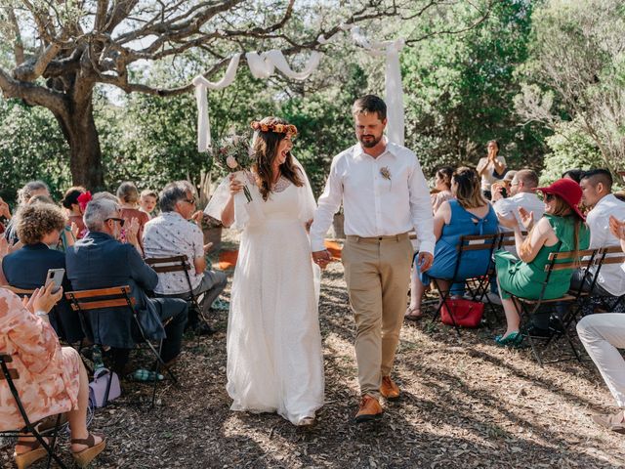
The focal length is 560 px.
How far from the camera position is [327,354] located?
5.16 metres

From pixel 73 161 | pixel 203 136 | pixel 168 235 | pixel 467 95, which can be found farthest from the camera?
pixel 467 95

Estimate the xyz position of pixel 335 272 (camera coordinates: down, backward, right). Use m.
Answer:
(0.60, -8.93, 0.37)

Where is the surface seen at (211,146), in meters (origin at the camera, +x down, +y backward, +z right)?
(-0.64, -4.05, -0.74)

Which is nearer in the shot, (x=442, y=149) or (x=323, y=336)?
(x=323, y=336)

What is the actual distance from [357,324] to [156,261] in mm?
2258

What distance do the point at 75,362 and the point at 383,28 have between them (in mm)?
18201

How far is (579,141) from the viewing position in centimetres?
1273

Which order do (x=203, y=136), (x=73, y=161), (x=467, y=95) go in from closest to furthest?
(x=203, y=136) < (x=73, y=161) < (x=467, y=95)

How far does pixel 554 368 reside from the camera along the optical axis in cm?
460

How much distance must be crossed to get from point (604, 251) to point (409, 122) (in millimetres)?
10763

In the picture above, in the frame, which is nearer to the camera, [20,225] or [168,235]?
[20,225]

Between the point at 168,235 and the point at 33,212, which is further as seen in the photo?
the point at 168,235

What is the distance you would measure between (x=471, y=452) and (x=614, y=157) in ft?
34.0

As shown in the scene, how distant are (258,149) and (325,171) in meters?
10.5

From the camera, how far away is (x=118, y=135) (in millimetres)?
13438

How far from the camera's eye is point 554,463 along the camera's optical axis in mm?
3254

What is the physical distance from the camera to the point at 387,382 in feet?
13.6

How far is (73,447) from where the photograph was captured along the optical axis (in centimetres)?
333

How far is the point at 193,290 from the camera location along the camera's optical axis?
5555mm

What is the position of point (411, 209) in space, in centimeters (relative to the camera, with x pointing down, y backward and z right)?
(-18, -393, 70)

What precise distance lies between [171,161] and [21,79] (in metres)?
3.40

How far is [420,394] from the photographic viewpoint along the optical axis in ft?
13.8
